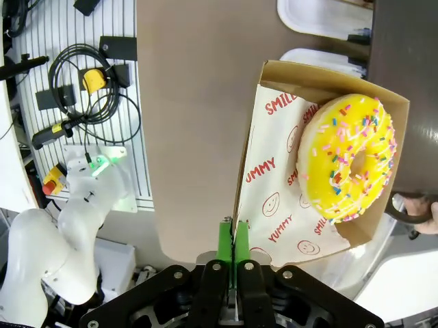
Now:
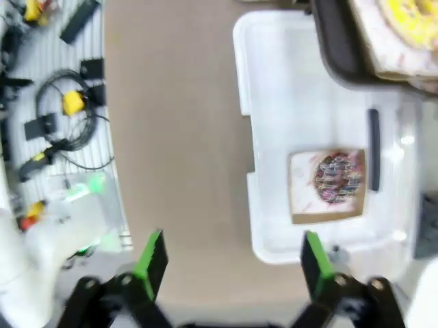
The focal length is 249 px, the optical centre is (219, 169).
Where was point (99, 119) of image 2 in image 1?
[121, 98]
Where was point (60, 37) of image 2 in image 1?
[75, 6]
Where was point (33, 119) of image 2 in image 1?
[46, 90]
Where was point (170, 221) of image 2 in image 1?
[190, 205]
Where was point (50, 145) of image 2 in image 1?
[67, 117]
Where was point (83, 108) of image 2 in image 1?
[103, 86]
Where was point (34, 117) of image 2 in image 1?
[48, 89]
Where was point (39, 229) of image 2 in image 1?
[72, 211]
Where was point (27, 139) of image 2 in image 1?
[40, 108]
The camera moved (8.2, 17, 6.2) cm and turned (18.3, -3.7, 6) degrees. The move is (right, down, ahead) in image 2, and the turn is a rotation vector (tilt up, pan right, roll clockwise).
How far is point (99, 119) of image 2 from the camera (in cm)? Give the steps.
In image 1: (121, 98)
Lens distortion: too large to triangulate
Depth by eye: about 59.4 cm
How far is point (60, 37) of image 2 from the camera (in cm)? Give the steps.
In image 1: (75, 6)
Lens distortion: too large to triangulate
Depth by eye: about 53.8 cm
